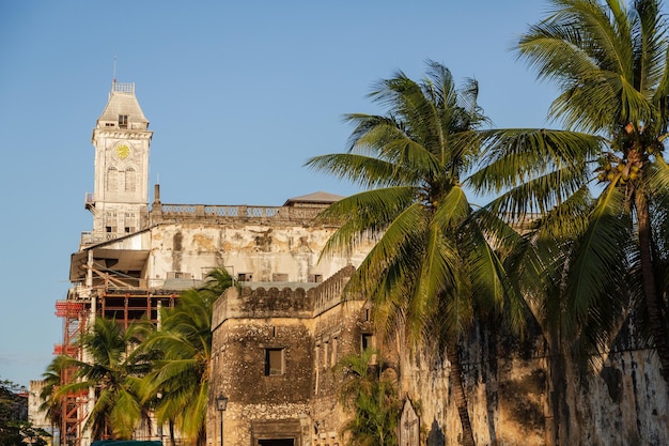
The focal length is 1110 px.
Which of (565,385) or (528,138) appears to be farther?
(565,385)

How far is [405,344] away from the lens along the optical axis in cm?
2930

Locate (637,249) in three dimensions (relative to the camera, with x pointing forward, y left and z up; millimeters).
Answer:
(17766, -4857, -428)

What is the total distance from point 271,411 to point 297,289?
13.7 feet

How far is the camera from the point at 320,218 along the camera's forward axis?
23578 mm

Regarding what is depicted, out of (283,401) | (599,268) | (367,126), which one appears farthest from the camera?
(283,401)

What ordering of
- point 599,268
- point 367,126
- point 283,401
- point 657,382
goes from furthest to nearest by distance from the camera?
point 283,401 > point 367,126 > point 657,382 > point 599,268

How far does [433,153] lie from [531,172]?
4747mm

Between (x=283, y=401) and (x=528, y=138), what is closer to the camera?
(x=528, y=138)

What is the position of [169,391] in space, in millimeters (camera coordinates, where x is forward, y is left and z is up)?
(41125, 6127, -6266)

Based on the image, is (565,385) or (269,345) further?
(269,345)

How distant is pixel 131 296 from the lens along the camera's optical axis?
62.3m

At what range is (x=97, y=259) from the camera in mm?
68375

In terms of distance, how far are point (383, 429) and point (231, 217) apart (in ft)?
113

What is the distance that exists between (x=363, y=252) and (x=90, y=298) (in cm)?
1658

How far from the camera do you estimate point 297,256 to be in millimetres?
61594

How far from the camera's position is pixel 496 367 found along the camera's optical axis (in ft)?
83.1

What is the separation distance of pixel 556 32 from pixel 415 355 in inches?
524

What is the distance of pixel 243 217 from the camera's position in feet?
204

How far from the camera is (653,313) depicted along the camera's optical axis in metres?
16.2

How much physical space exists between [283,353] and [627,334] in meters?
17.2

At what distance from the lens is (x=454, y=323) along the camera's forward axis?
2156 cm

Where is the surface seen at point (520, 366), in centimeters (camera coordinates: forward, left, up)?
(2473, -416, -320)
